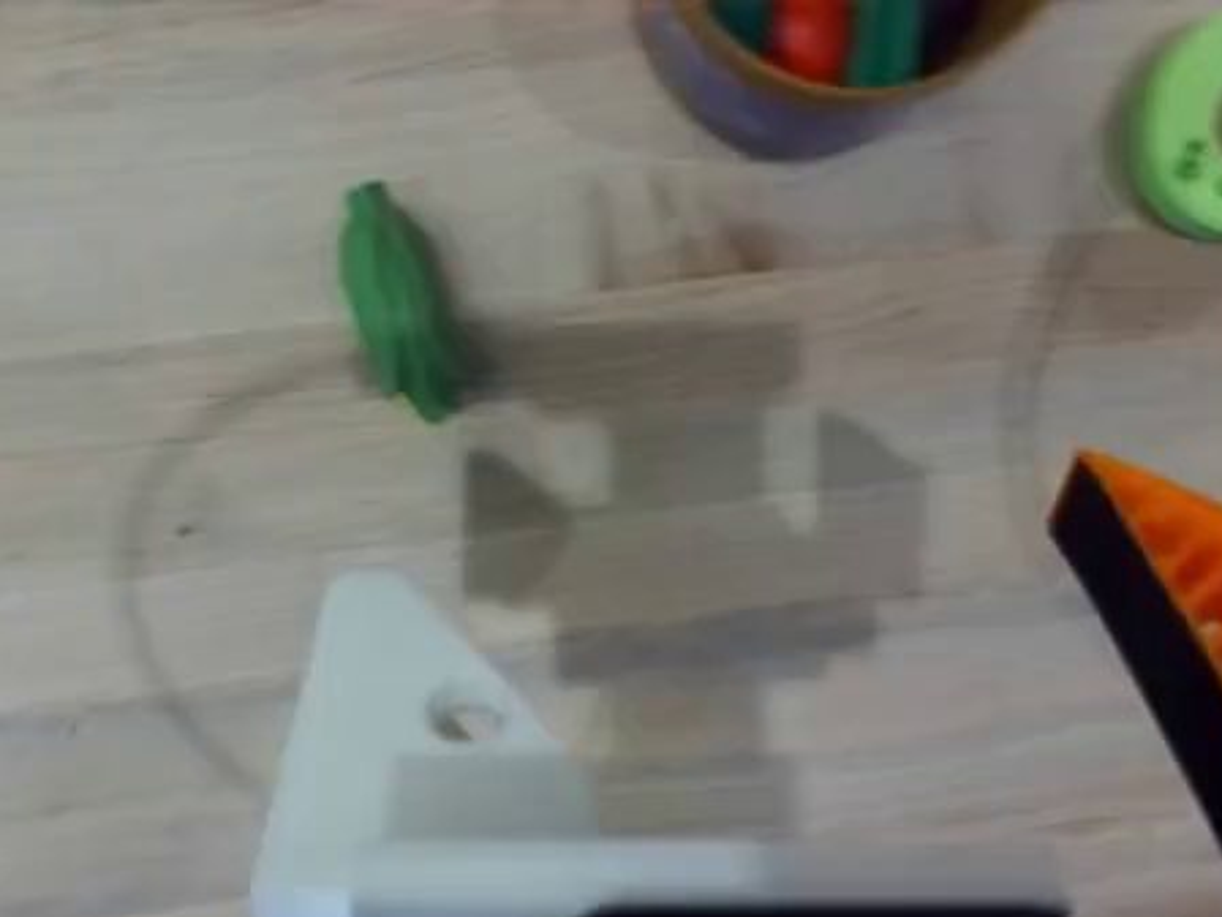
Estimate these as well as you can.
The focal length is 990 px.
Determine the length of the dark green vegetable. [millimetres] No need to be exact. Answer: 98 millimetres
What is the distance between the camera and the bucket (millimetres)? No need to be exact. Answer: 356 millimetres
